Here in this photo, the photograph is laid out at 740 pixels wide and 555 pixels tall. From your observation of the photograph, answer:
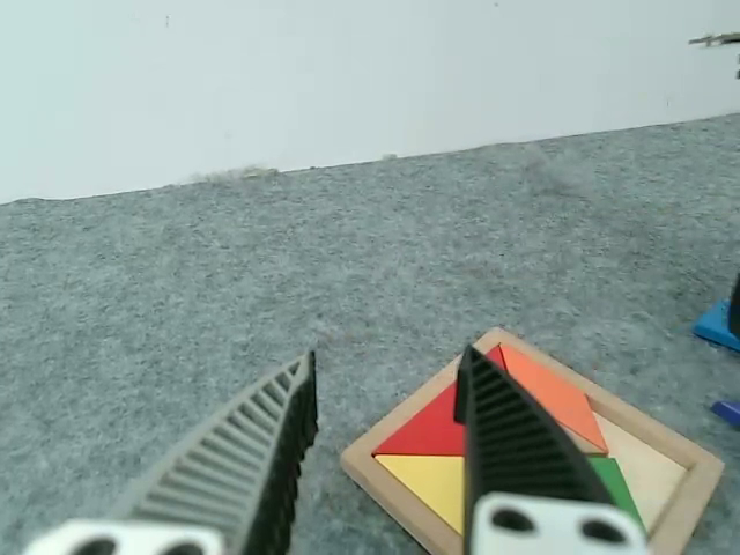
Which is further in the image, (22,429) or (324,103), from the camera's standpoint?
(324,103)

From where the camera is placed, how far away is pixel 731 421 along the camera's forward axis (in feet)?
0.81

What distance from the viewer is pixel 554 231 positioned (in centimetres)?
37.0

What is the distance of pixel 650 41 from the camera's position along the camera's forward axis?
1.548 feet

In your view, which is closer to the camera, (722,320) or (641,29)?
(722,320)

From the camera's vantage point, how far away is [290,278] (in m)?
0.33

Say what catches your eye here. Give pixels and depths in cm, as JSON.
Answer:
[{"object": "tray", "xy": [648, 431], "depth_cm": 23.3}]

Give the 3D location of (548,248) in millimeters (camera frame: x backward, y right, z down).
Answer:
(-355, 122, -21)

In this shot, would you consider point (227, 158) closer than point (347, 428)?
No

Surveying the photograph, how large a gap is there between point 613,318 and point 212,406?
224mm

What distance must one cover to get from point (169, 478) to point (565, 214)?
0.36 meters

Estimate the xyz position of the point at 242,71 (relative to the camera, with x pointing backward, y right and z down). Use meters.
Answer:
(-0.387, -0.093, -0.153)

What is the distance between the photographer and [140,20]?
1.148 ft

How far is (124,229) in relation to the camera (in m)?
0.37

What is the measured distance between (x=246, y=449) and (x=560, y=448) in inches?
2.14

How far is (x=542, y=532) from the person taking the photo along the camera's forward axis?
2.74 inches

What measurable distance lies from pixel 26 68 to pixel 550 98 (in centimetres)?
41.5

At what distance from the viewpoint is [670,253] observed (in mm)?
351
